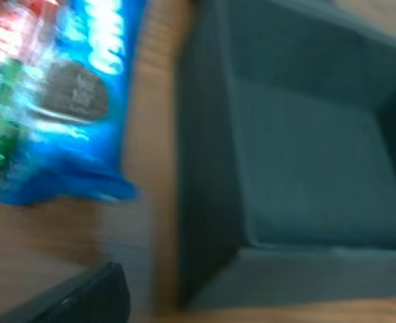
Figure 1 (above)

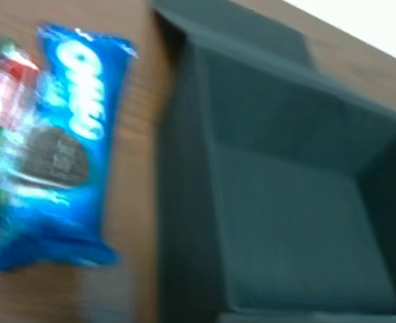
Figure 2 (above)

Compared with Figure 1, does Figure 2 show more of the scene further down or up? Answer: up
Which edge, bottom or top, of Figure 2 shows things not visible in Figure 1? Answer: top
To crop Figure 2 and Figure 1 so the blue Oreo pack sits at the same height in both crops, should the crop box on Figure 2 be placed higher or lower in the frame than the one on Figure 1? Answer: lower
